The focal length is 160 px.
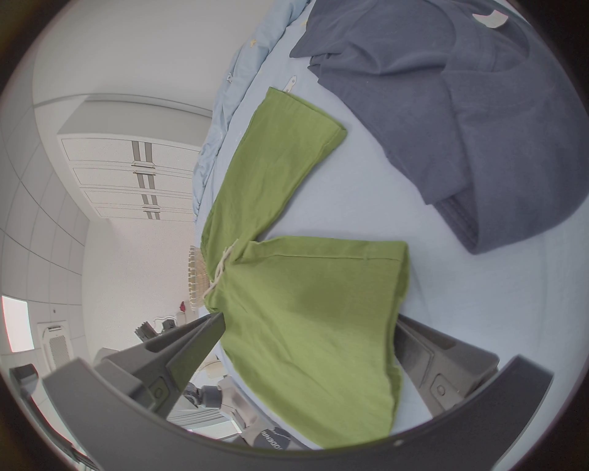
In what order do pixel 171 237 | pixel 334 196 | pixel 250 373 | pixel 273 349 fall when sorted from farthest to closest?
pixel 171 237 → pixel 250 373 → pixel 273 349 → pixel 334 196

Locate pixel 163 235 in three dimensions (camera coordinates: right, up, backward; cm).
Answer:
(-216.3, 1.3, -218.3)

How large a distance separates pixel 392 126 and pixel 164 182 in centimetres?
198.5

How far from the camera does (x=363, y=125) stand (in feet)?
0.341

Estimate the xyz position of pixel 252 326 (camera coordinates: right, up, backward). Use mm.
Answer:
(-61, -135, -214)

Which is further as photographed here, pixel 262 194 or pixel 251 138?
pixel 251 138

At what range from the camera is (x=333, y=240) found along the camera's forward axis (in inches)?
4.59

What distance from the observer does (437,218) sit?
0.070 meters

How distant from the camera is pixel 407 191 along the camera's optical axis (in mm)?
84

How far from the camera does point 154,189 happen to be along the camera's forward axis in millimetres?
1385

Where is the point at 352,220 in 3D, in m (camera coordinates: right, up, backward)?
(0.045, 0.012, -0.116)

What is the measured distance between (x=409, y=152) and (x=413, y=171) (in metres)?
0.013

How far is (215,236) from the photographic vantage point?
0.364 metres

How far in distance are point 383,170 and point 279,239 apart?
0.357 feet

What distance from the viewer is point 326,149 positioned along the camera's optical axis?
0.131m

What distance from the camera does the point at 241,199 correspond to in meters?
0.286

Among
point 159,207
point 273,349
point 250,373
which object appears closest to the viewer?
point 273,349

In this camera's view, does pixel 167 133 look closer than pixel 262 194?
No

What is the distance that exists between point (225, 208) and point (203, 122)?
1.562m

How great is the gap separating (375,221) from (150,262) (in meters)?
3.305

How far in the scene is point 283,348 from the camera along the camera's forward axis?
0.165 metres

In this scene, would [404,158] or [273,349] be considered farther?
[273,349]

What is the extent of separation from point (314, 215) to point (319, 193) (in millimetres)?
21
